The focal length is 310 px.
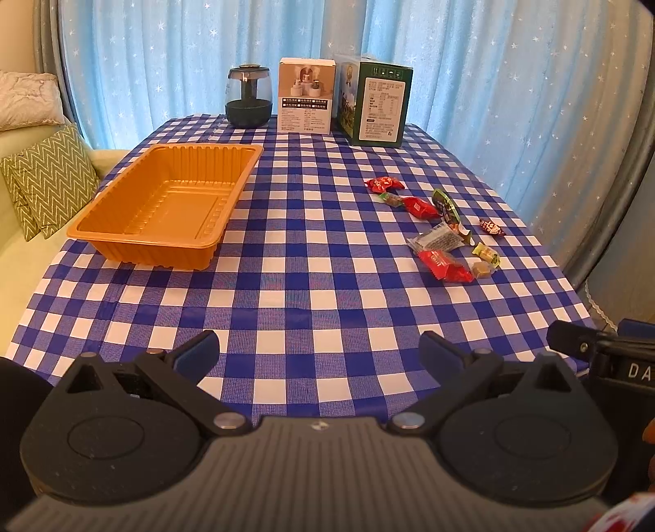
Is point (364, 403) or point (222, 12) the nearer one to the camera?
point (364, 403)

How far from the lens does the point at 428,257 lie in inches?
14.09

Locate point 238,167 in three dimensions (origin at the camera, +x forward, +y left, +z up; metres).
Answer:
(0.489, 0.137, 0.155)

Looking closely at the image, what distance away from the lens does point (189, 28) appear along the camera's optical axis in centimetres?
77.6

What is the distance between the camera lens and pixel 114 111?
1031 mm

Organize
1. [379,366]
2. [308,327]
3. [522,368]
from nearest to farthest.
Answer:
[522,368]
[379,366]
[308,327]

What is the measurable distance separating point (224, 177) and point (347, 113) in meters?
0.351

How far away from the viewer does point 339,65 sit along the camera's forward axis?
68.6 centimetres

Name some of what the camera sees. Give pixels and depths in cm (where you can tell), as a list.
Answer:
- blue-and-white checked tablecloth [311,262]: 37.3 cm
- pale sofa [16,254]
- white carton [306,95]: 65.4 cm
- green zigzag cushion [49,180]
- green carton [379,107]: 61.1 cm
- white pillow [25,100]

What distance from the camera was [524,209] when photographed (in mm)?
1061

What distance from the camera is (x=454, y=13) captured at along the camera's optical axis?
0.653 m

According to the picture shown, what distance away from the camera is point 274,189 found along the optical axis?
1.626 ft

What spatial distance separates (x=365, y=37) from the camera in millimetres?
773

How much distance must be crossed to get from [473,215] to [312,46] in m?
0.782

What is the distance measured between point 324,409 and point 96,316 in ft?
0.881

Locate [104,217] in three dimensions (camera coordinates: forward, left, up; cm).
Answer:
(34.4, 29.6, 5.7)

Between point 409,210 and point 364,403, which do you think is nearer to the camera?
point 364,403

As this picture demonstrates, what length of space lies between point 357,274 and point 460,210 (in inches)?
10.67
